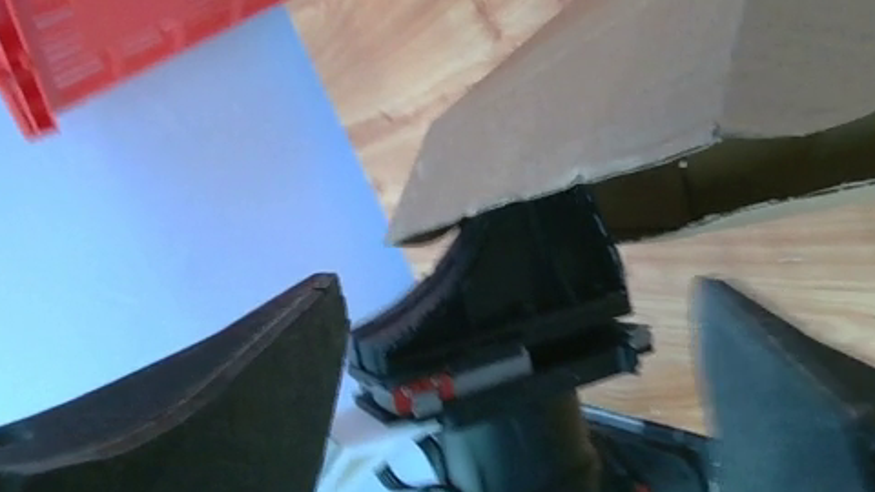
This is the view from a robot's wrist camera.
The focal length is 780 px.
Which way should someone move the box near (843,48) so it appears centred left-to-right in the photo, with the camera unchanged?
left
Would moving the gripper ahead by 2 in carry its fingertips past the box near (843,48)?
Yes.
